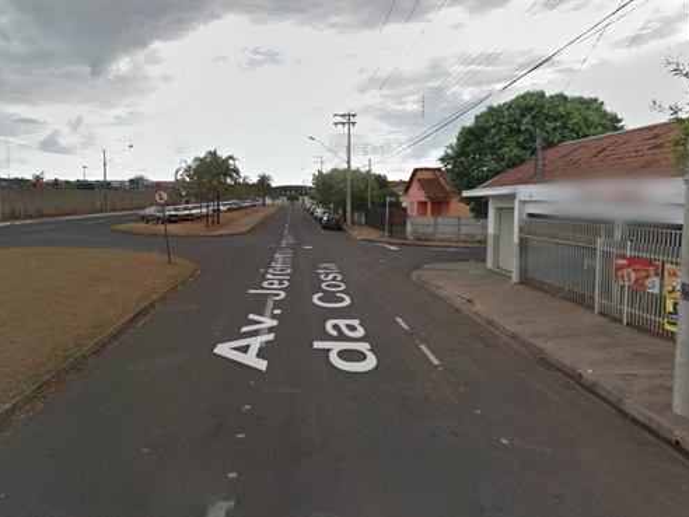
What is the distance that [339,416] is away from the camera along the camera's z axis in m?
4.75

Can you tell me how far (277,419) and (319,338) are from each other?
2963 mm

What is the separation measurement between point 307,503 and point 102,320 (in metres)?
6.41

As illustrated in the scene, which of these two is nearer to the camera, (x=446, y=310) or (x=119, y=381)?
(x=119, y=381)

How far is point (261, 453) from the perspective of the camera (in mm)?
3969

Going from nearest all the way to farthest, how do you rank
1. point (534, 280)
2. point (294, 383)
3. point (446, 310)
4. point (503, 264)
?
point (294, 383) < point (446, 310) < point (534, 280) < point (503, 264)

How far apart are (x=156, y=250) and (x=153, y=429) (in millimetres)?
16721

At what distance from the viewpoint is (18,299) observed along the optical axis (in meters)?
9.15

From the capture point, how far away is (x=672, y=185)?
25.9 feet

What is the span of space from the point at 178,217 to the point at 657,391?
38728 mm

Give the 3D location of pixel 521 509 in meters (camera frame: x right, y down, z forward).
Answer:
(1.29, 1.82, 3.36)

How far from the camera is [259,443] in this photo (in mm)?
4144

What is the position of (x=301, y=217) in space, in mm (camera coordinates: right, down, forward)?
(-5852, -5522, 61866)

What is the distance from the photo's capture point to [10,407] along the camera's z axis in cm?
467

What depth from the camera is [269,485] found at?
3502 millimetres

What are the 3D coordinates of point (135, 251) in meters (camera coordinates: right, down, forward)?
(-8.58, -0.29, 18.39)

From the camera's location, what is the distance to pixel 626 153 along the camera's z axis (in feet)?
36.0

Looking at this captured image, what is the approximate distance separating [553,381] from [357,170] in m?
60.8

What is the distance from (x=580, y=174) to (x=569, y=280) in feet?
8.34

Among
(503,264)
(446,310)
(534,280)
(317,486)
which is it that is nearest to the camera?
(317,486)

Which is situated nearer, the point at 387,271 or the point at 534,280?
the point at 534,280

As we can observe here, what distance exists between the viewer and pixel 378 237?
3132cm

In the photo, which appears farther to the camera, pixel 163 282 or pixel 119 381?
pixel 163 282
